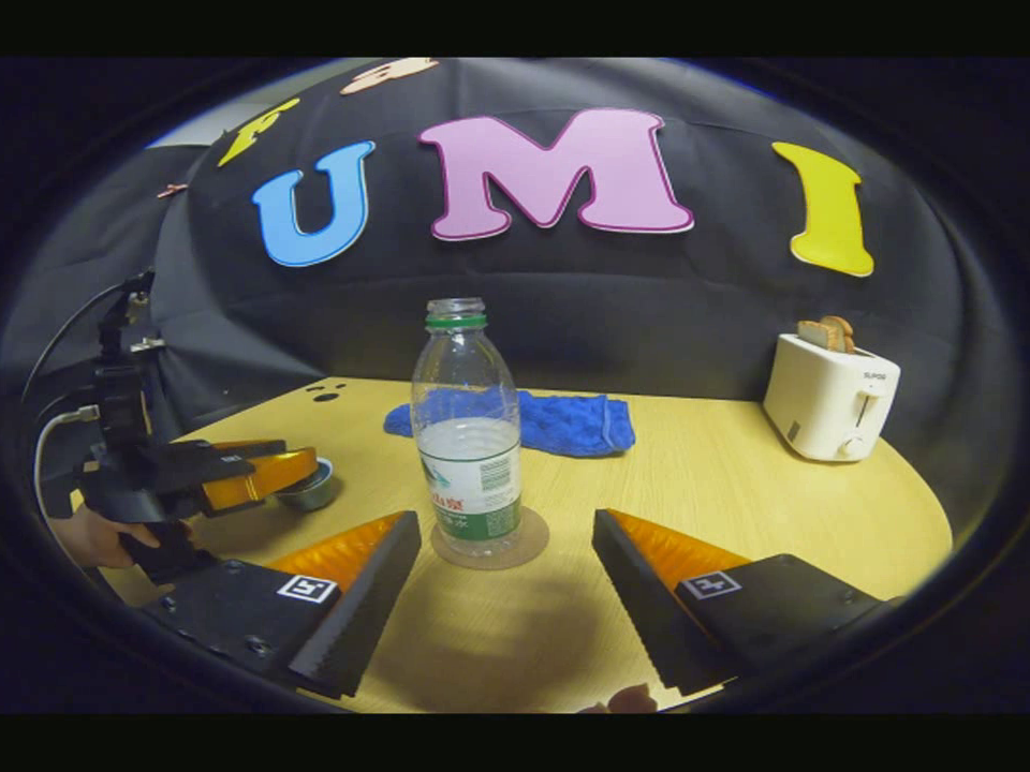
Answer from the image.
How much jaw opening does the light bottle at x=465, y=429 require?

6.4 centimetres

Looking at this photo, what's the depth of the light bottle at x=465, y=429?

17.9 centimetres

